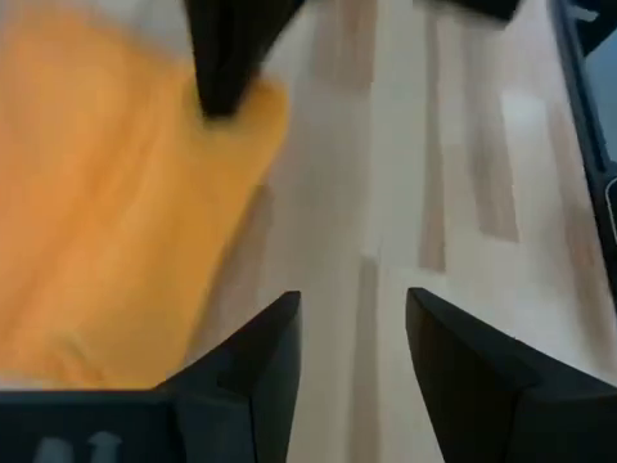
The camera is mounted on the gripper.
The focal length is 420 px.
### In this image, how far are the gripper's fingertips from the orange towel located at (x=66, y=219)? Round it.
Close to 12 centimetres.

